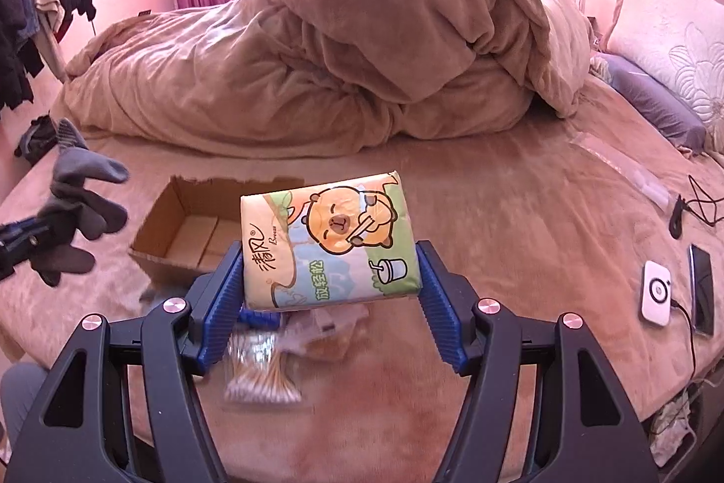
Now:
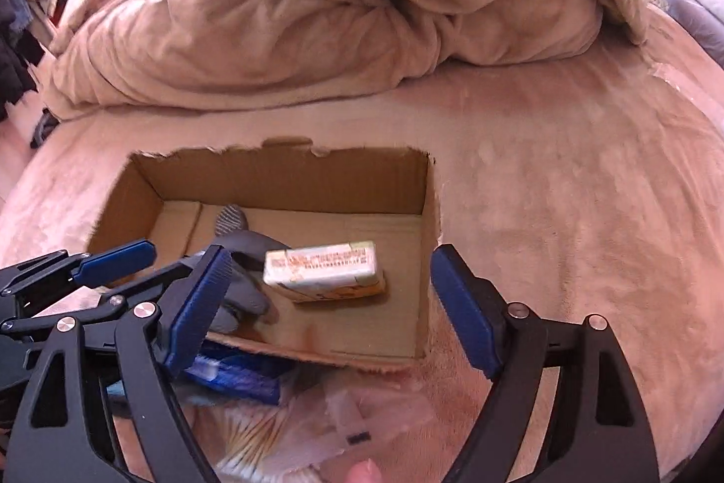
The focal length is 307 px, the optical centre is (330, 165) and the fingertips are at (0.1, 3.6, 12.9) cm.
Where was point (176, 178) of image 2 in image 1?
[204, 198]
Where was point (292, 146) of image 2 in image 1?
[292, 183]
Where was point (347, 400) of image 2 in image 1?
[322, 309]
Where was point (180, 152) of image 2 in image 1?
[213, 179]
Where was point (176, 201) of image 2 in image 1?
[197, 215]
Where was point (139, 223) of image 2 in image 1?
[170, 228]
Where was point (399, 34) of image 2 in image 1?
[363, 115]
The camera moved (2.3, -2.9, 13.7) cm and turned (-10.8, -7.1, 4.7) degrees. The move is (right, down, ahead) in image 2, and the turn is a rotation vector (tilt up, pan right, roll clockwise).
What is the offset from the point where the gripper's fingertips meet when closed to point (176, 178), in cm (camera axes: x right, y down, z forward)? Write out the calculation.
In image 1: (204, 198)
Lens distortion: large, but it mostly cancels out here
Corrected for the turn = (204, 198) rotated by (10.8, 7.1, -4.7) degrees = (248, 148)
Shift in x = 248 - 176 = 72 px
Pixels from centre = 248 - 330 = -82 px
Depth = (focal length · move right - pixels from centre · move ahead) / shift = (307 · 2.3 - (-82) · 13.7) / 72 = (706.1 - (-1123.4)) / 72 = 1829.5 / 72 = 25.4 cm
Right of the camera ≈ -14.0 cm
Down from the camera ≈ 1.2 cm
From the fingertips = (right, down, depth) - fingertips = (-14.0, 1.2, 25.4) - (0.1, 3.6, 12.9) = (-14.1, -2.4, 12.5) cm
Would the fingertips close on that exact spot? no
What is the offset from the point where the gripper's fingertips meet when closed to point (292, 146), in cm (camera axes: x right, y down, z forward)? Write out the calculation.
In image 1: (292, 183)
Lens distortion: small
Corrected for the turn = (292, 183) rotated by (10.8, 7.1, -4.7) degrees = (329, 126)
Shift in x = 329 - 292 = 37 px
Pixels from centre = 329 - 330 = -1 px
Depth = (focal length · move right - pixels from centre · move ahead) / shift = (307 · 2.3 - (-1) · 13.7) / 37 = (706.1 - (-13.7)) / 37 = 719.8 / 37 = 19.5 cm
Right of the camera = (x - centre x) · depth / focal length = (292 - 330) · 19.5 / 307 = -2.4 cm
Down from the camera = (y - centre y) · depth / focal length = (146 - 165) · 19.5 / 307 = -1.2 cm
From the fingertips = (right, down, depth) - fingertips = (-2.4, -1.2, 19.5) - (0.1, 3.6, 12.9) = (-2.5, -4.8, 6.6) cm
Would the fingertips close on that exact spot? no
